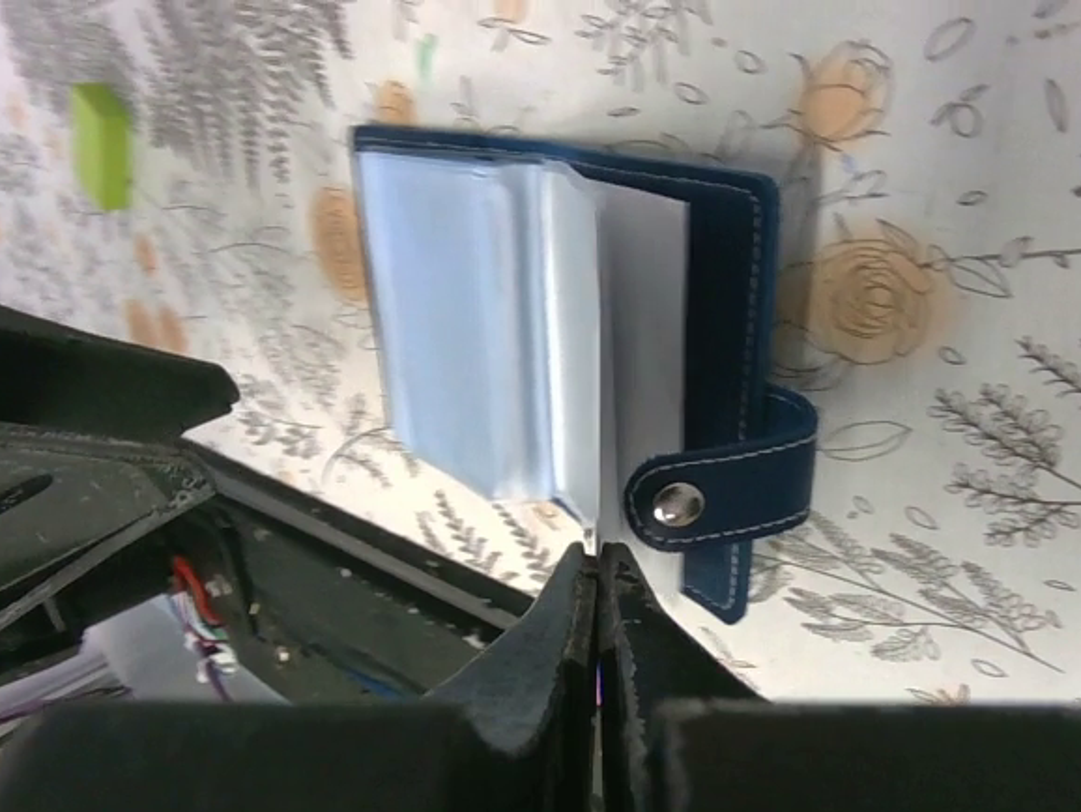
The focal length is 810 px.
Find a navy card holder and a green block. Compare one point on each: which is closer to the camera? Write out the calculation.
Navy card holder: pixel (571, 262), depth ~ 18.9 cm
Green block: pixel (103, 159), depth ~ 35.6 cm
Depths: 18.9 < 35.6
Closer to the camera: navy card holder
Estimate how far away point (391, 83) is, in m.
0.235
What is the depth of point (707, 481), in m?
0.150
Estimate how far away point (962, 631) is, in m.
0.178
